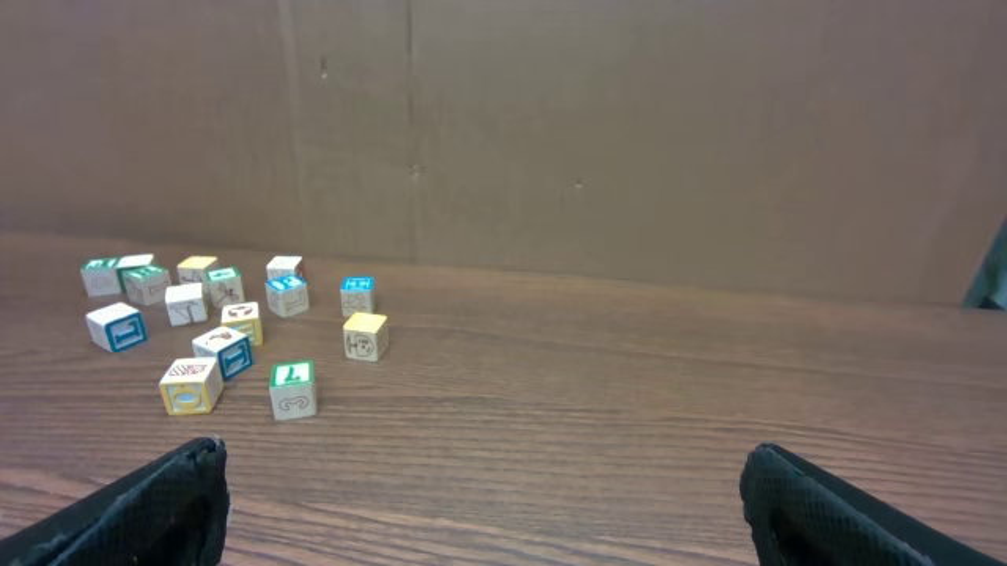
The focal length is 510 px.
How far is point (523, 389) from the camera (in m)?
0.42
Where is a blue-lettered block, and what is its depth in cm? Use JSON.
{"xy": [117, 329], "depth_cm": 43.7}
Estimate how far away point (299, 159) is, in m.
0.61
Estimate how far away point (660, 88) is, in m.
0.53
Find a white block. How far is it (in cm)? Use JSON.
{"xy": [183, 297], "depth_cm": 47.7}
